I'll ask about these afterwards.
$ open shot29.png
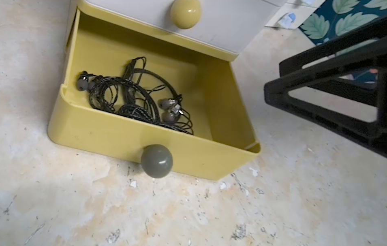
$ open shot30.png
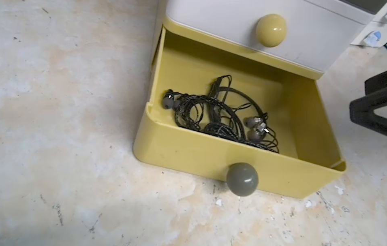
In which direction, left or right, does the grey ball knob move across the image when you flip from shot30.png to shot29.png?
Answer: Left.
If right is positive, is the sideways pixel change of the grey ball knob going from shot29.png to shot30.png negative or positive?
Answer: Positive.
